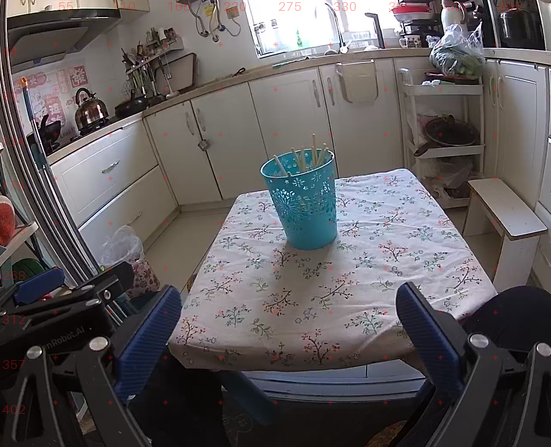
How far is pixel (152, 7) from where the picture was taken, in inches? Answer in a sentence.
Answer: The distance from the camera to pixel (152, 7) is 55.1 inches.
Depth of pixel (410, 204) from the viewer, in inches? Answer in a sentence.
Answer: In camera coordinates, pixel (410, 204) has a depth of 20.8 inches.
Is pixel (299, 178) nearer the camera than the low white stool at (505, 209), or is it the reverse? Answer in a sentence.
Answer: Pixel (299, 178) and the low white stool at (505, 209) differ in depth, and the closer of them is pixel (299, 178).
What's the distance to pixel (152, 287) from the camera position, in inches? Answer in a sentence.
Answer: The photo places pixel (152, 287) at a depth of 44.7 inches.
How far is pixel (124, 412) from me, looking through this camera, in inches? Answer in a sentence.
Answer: Relative to the camera, pixel (124, 412) sits at a depth of 1.7 inches.
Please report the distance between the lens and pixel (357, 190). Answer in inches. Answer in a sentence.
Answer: From the lens, pixel (357, 190) is about 25.2 inches away.
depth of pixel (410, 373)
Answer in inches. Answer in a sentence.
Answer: The z-distance from the camera to pixel (410, 373) is 22.8 inches.
